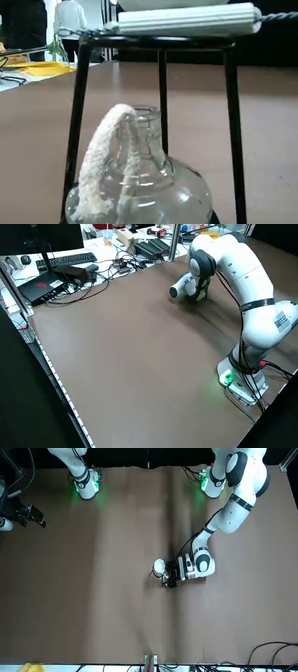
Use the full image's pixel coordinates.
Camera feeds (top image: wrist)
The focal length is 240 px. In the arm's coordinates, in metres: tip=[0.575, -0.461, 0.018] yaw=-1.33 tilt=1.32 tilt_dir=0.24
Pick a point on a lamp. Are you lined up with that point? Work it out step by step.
Lamp: pixel (143, 210)
Going straight down, the gripper lands at: (143, 211)
Error right in the image ≈ 0.002 m
Error up in the image ≈ -0.032 m
Image right, in the arm's axes = (cos(yaw), sin(yaw)) = (cos(-1.33), sin(-1.33)) = (0.238, -0.971)
Image up, in the arm's axes = (-sin(yaw), cos(yaw)) = (0.971, 0.238)
Move = error right × image right + error up × image up = 0.002 × (0.238, -0.971) + (-0.032) × (0.971, 0.238) = (-0.031, -0.010) m
Target = tip + move = (0.575, -0.461) + (-0.031, -0.010) = (0.544, -0.471) m
Distance to move = √((-0.031)² + (-0.010)²) = 0.033 m
Lined up (within 0.02 m)? 0.033 ≥ 0.02, so no
